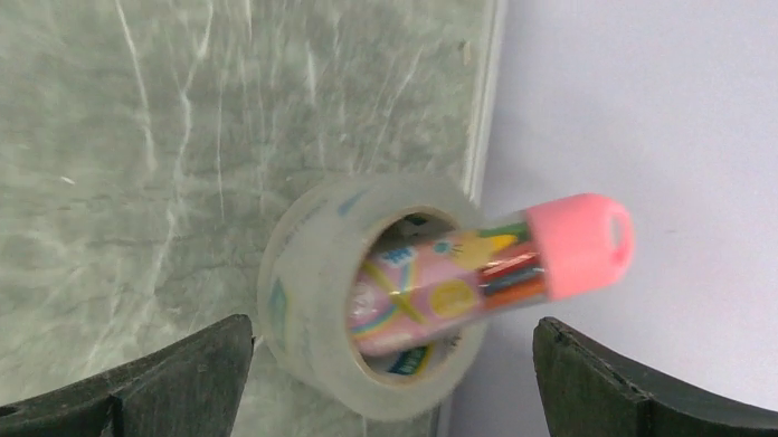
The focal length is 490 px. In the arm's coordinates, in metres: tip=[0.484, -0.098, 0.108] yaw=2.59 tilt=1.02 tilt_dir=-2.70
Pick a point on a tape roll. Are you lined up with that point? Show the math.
Tape roll: at (337, 220)
Spot straight below the gripper: (303, 305)
Offset right in the image ≈ 0.015 m
Offset up in the image ≈ 0.033 m
Image right, in the arm's axes = (cos(yaw), sin(yaw)) = (cos(2.59), sin(2.59)) = (-0.852, 0.524)
Image up, in the arm's axes = (-sin(yaw), cos(yaw)) = (-0.524, -0.852)
Move = offset right × image right + offset up × image up = 0.015 × (-0.852, 0.524) + 0.033 × (-0.524, -0.852) = (-0.030, -0.020) m
Goal = tip + move = (0.484, -0.098) + (-0.030, -0.020) = (0.454, -0.118) m
Length of the move = √((-0.030)² + (-0.020)²) = 0.036 m
Lined up (within 0.02 m)? 0.036 ≥ 0.02, so no
